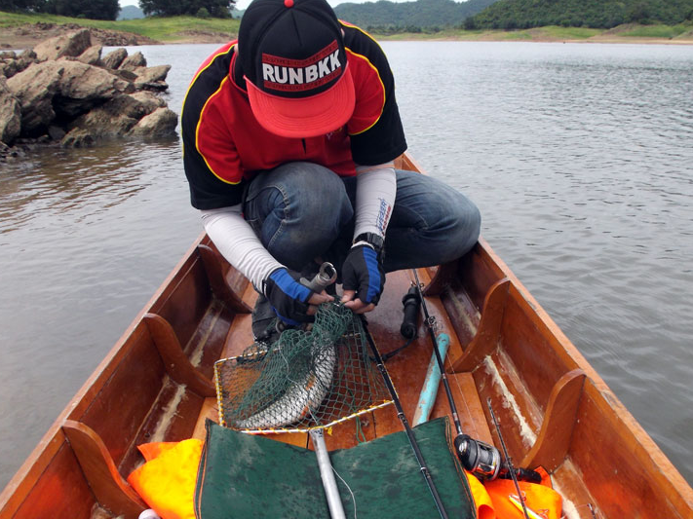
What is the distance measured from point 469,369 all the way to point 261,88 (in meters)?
2.08

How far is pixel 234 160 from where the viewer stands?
2782 mm

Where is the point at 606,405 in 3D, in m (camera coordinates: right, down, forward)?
(1.03, 0.58, 1.98)

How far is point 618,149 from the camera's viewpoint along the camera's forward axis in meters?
13.0

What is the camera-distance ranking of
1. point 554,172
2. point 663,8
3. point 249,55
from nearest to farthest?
1. point 249,55
2. point 554,172
3. point 663,8

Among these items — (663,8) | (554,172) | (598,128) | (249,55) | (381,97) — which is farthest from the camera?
(663,8)

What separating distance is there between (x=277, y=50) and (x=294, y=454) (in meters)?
1.71

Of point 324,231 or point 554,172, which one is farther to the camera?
point 554,172

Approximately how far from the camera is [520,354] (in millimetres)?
2854

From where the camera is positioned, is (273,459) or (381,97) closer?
(273,459)

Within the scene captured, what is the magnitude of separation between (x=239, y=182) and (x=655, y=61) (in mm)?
44566

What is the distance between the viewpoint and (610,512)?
193cm

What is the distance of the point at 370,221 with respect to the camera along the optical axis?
2.91 metres

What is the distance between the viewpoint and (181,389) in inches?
119

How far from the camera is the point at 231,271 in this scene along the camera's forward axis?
15.3ft

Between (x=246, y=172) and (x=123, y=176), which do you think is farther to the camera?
(x=123, y=176)

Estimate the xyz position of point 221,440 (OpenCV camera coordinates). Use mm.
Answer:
(-523, 761, 2148)

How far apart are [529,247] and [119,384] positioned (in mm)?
6686

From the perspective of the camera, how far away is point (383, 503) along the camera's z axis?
6.71 ft

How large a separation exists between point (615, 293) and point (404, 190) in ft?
14.4

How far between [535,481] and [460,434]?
0.38 meters

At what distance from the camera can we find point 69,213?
406 inches

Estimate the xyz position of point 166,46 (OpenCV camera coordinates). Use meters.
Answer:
(-22.98, -27.15, 68.37)
